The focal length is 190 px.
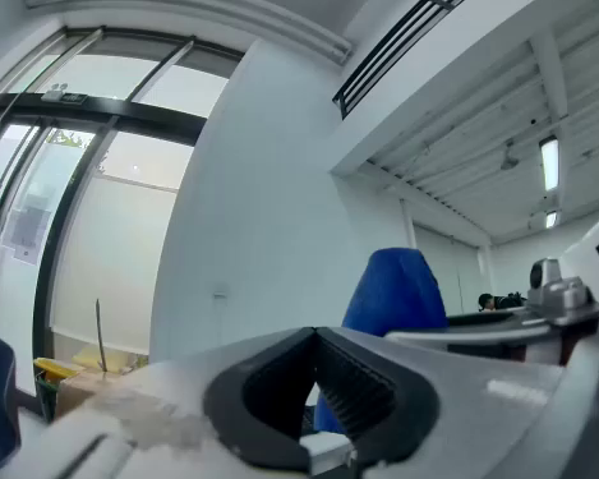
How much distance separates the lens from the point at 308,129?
1.84m

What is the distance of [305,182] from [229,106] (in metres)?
1.01

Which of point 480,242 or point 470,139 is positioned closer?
point 470,139

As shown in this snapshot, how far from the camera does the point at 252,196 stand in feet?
4.47

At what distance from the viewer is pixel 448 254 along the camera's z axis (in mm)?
2862

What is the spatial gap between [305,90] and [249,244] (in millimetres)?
2141

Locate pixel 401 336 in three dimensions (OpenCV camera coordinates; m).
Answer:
(0.061, 0.060, 0.102)

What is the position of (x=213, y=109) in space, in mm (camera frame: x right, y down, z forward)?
(-768, -1131, 1414)

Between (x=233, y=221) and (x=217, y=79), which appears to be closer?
(x=233, y=221)

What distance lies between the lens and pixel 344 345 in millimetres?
83

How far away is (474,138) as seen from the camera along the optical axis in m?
1.36

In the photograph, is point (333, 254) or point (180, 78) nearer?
point (333, 254)

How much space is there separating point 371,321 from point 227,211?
50.16 inches

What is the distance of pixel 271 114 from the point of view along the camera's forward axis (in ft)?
5.51

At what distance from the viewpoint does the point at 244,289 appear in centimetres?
116.6

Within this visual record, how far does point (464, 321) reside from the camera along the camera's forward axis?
4.56 inches

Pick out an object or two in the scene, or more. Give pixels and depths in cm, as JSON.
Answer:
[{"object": "blue cloth", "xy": [397, 289], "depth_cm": 12.1}]

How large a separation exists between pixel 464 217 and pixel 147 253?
459.4 centimetres
